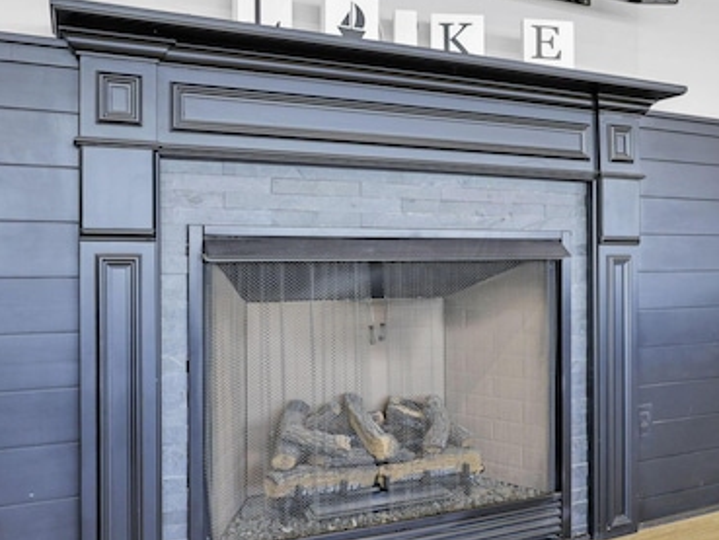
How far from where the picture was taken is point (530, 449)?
2378 millimetres

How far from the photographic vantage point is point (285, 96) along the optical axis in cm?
195

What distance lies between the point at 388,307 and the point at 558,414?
2.21 ft

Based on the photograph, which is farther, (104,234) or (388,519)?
(388,519)

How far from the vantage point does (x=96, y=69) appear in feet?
5.87

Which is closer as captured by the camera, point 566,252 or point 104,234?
point 104,234

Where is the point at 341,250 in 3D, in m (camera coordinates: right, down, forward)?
(-0.04, -0.05, 2.04)

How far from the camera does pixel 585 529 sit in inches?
94.4

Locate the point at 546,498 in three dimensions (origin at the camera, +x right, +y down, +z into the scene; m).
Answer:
(0.59, 0.72, 2.33)

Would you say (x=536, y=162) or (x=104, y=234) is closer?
(x=104, y=234)

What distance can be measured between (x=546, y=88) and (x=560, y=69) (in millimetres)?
118

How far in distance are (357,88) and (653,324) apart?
1.33m

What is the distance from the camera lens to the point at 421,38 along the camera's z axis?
2200mm

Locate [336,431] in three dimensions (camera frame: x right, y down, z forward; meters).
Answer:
(-0.06, 0.45, 2.13)

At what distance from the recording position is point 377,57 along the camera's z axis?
6.44 ft

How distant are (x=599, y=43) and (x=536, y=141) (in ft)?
1.72

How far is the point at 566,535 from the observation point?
2356 mm

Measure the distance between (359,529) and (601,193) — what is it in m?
1.27

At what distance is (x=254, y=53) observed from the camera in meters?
1.88

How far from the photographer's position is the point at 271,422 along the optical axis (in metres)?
2.05

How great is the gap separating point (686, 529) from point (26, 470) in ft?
6.71
